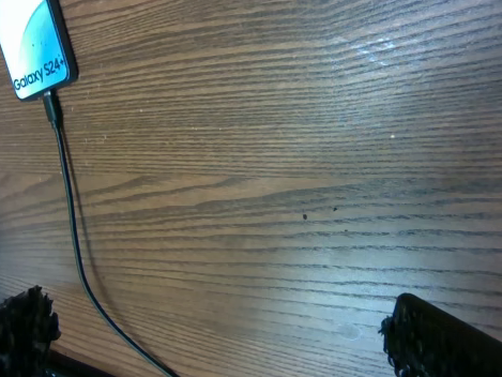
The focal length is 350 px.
[request] Give me the in-plane correction for aiming the gripper at the phone.
[reply] left by 0.149 metres, then up by 0.076 metres
[request] fingertips to the phone, forward component along the approach axis only?
[reply] approximately 0.212 metres
